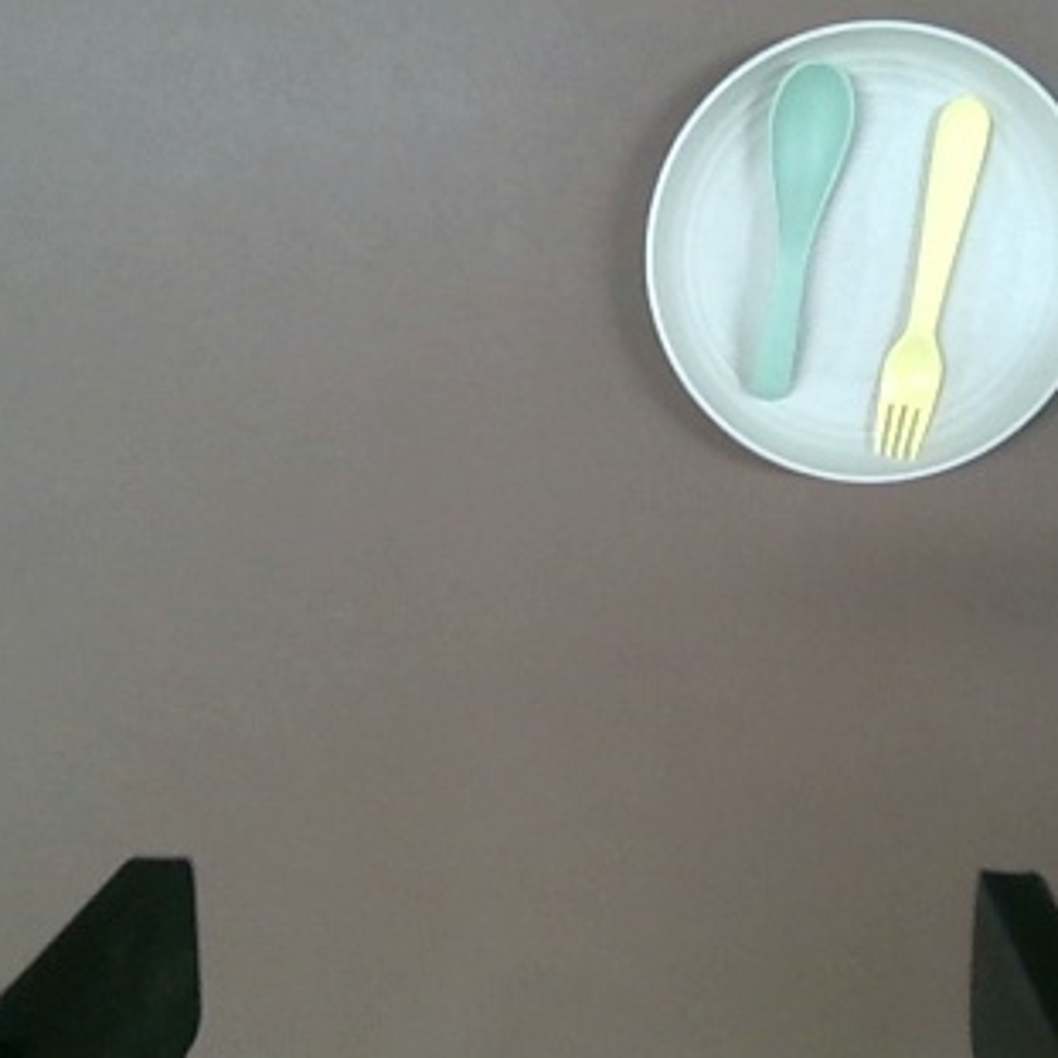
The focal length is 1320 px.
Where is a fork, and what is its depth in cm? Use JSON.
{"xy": [913, 372], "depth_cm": 59.4}
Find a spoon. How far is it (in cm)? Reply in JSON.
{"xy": [814, 107], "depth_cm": 56.5}
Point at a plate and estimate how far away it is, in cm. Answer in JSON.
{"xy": [1025, 287], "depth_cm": 59.1}
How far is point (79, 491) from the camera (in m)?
0.623
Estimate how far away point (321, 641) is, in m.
0.635
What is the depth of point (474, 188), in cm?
59.5
